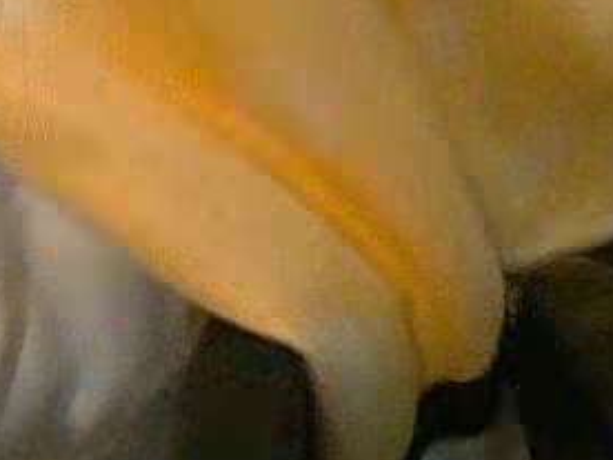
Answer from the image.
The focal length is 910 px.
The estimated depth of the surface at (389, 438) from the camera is 8 cm.
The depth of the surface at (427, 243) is 8 cm.
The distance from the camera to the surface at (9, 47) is 7 cm.
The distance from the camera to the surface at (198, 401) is 7 cm.
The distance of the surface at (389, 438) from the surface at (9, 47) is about 5 cm.
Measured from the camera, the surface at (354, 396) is 8 cm away.
